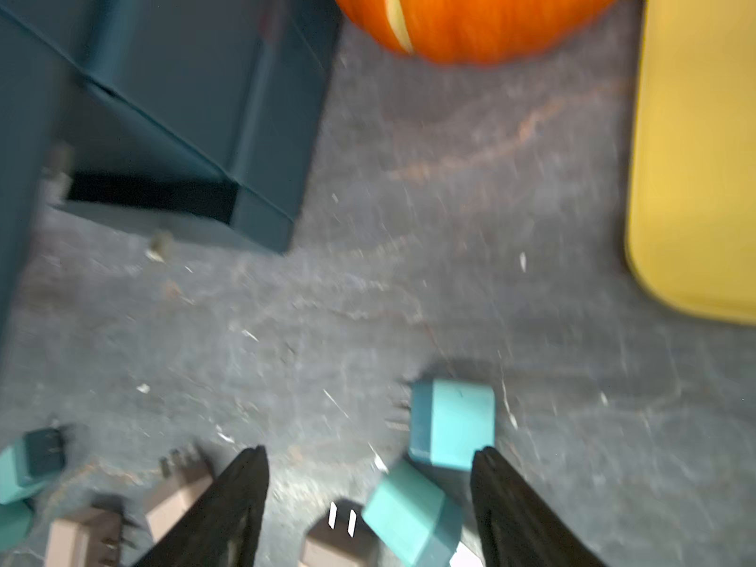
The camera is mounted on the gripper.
To place the smooth yellow tray at (728,231) at the orange pumpkin at (448,30), which direction across the image would it travel, left or right? Answer in JSON.
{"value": "left"}
If we drive the gripper forward 300 millimetres, do the fingertips go past the point where they'd be even with the orange pumpkin at (448,30)? Answer in JSON.
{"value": true}
Up or down in the image: which way must the smooth yellow tray at (728,231) move to reach the orange pumpkin at (448,30)? Answer in JSON.
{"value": "up"}
